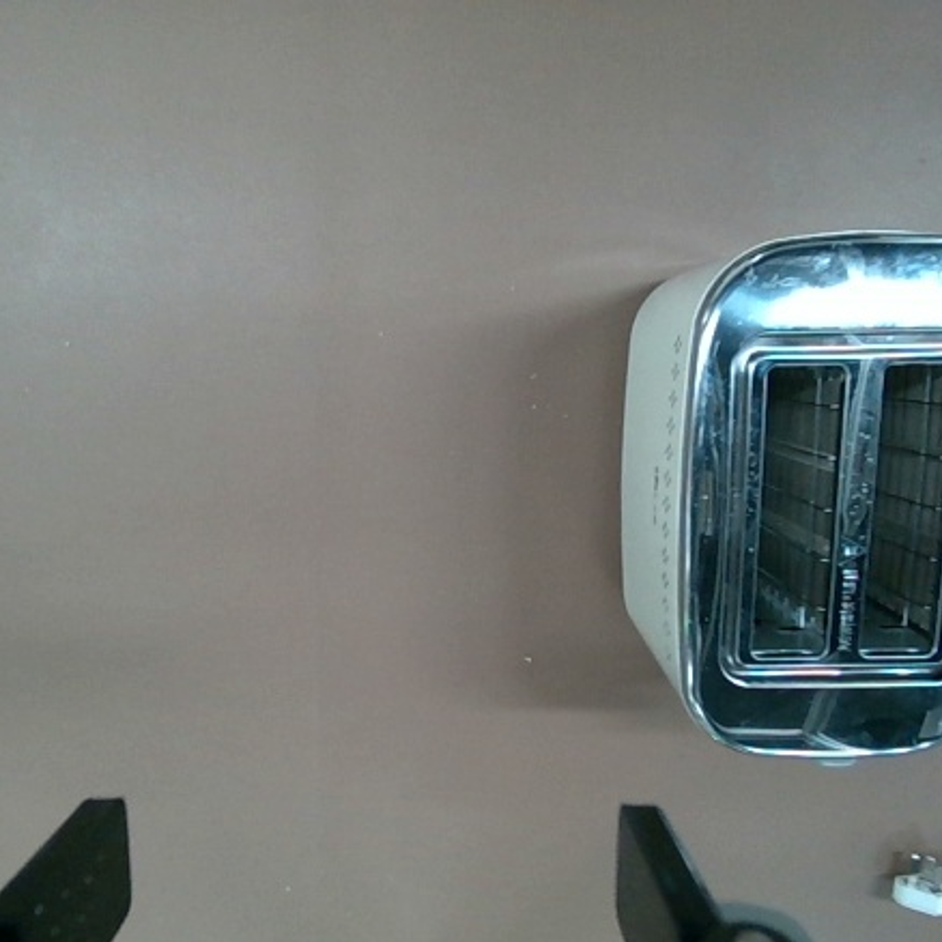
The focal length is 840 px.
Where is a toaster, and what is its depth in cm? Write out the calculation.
Position in the image: (829, 386)
Opposite edges: (798, 753), (838, 234)
Size in the image = √((838 - 798)² + (753 - 234)²) = 521 px
Physical size ≈ 24.9 cm
Depth = focal length · physical size / size in the image = 840 · 24.9 / 521 = 40.1 cm
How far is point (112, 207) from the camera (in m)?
0.54
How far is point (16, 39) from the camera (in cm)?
52.5
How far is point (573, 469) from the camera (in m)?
0.57
